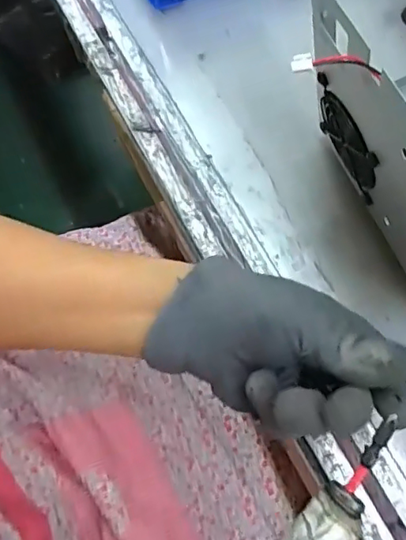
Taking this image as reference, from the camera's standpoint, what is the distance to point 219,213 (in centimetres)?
37.9

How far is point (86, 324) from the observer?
0.304 metres

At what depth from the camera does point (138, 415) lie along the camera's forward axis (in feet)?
1.414

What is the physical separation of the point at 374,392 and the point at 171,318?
0.109 m

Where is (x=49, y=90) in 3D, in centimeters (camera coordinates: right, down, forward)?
(-39.0, -46.8, 140.0)

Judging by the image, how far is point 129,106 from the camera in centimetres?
41.5

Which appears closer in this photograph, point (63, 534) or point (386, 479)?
point (386, 479)

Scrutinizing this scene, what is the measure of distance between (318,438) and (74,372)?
0.648 feet

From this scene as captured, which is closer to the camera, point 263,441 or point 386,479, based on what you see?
point 386,479

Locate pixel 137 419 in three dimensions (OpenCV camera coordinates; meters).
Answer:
(-0.045, 0.108, 0.429)

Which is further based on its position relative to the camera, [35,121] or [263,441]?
[35,121]

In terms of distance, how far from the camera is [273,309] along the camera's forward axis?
27.5 cm

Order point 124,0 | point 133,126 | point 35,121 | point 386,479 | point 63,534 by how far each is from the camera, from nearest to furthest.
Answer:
point 386,479, point 63,534, point 133,126, point 124,0, point 35,121

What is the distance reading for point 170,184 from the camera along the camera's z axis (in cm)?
39.0

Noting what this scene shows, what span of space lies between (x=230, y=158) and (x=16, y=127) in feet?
4.054

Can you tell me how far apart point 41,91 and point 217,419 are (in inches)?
47.04

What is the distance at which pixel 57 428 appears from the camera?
406mm

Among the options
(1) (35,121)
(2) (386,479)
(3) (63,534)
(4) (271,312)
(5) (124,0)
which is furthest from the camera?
(1) (35,121)

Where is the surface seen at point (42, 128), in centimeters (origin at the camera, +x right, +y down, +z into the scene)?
(-42.7, -39.0, 148.7)

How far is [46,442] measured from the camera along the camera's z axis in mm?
417

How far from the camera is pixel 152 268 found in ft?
1.009

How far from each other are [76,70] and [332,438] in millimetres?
1251

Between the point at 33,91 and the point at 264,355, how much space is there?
1.319 metres
